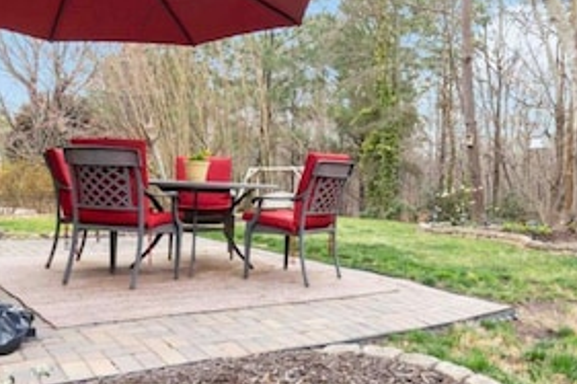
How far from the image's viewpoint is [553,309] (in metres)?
3.95

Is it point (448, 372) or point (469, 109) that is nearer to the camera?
point (448, 372)

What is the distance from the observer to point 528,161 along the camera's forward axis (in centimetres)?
1213

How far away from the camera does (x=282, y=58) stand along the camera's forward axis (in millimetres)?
12352

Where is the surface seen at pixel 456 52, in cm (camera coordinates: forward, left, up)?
(1212, -333, 275)

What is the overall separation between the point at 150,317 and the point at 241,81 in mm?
8843

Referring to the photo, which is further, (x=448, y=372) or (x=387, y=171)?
(x=387, y=171)

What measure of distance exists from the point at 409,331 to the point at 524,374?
64 centimetres

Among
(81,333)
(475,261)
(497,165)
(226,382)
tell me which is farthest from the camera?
(497,165)

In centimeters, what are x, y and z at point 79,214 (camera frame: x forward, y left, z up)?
(419, 131, -14)

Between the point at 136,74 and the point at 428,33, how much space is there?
5.61 m

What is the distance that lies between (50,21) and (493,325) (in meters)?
3.71

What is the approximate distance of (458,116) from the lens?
1261 centimetres

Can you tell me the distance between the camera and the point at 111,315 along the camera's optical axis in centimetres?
337

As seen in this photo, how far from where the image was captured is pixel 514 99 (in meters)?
12.2

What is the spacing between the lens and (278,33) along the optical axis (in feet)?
40.7

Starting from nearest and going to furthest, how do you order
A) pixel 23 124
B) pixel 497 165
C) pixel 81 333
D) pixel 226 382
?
pixel 226 382 → pixel 81 333 → pixel 497 165 → pixel 23 124

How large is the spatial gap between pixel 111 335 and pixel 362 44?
33.9 feet

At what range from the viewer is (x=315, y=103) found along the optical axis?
1282cm

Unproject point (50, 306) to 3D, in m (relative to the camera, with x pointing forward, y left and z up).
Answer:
(3.55, 1.26, -0.62)

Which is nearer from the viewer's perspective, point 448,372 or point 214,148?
point 448,372

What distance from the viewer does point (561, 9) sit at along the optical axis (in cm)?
763

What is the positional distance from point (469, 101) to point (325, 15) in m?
3.80
